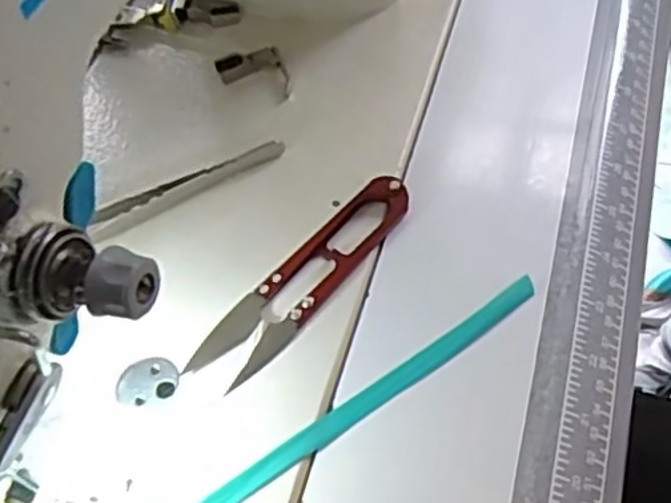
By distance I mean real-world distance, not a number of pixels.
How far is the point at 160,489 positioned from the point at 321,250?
0.113 metres

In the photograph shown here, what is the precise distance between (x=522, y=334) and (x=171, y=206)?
0.169 metres

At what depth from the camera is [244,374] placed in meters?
0.321

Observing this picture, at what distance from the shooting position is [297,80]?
40.3cm

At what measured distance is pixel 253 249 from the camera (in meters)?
0.355

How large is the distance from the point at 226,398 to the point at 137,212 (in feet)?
0.330

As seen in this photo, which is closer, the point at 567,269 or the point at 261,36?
the point at 567,269

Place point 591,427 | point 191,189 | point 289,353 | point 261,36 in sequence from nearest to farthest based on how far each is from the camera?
point 591,427 < point 289,353 < point 191,189 < point 261,36

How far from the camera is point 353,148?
1.248ft

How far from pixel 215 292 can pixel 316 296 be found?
44mm

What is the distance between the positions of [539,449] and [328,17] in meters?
0.256

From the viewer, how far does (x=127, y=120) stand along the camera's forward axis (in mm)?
406

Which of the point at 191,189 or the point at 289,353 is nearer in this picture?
the point at 289,353

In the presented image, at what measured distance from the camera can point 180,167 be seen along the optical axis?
387mm

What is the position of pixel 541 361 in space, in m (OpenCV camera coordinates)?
(0.082, 0.044, 0.301)

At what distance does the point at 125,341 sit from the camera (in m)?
0.339

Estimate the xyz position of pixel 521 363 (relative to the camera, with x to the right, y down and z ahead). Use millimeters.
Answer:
(74, 45, 302)

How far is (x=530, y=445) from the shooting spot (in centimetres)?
28.5

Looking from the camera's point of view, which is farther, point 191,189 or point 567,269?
point 191,189

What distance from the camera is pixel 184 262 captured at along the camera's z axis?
35.3 centimetres

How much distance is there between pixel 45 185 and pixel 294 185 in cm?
17.1

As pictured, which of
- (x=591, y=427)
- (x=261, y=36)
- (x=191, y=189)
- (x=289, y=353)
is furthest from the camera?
(x=261, y=36)

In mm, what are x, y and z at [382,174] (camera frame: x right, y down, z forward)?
(23, -35, 357)
